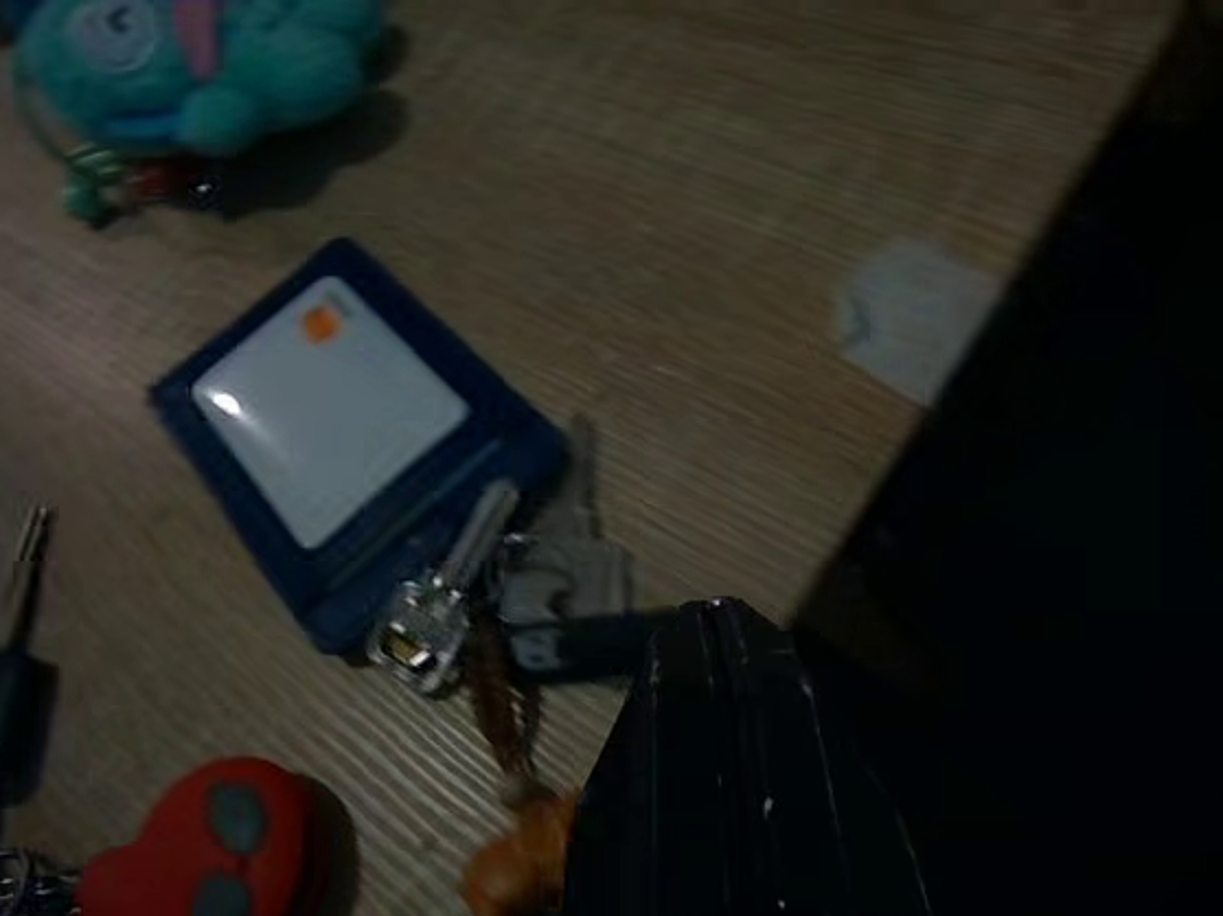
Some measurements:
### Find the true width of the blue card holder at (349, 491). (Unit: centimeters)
About 6.7 centimetres

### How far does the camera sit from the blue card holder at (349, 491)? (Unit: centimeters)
About 20.0 centimetres

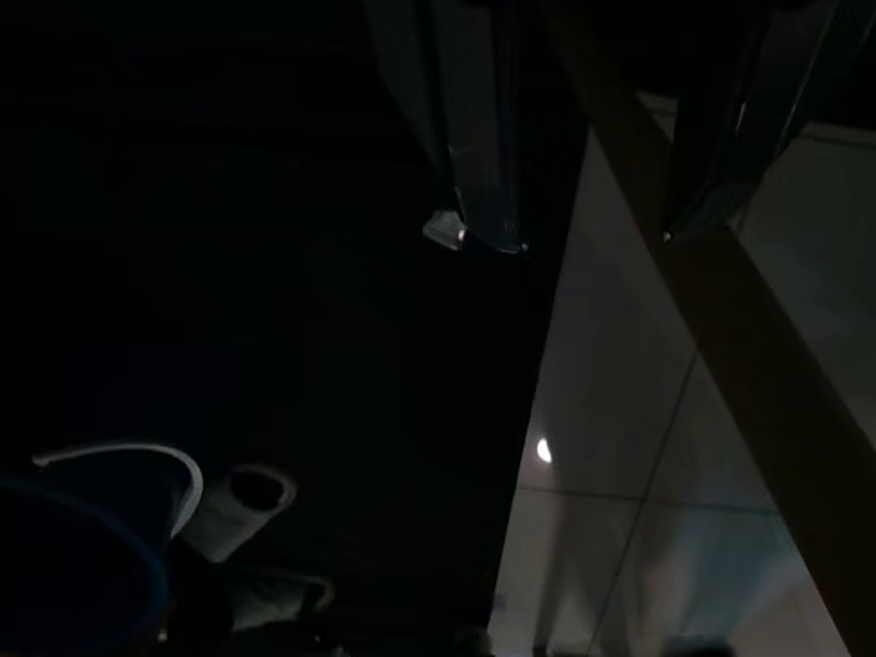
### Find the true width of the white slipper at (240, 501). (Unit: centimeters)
About 9.3 centimetres

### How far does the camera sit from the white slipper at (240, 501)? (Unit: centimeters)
About 100.3 centimetres

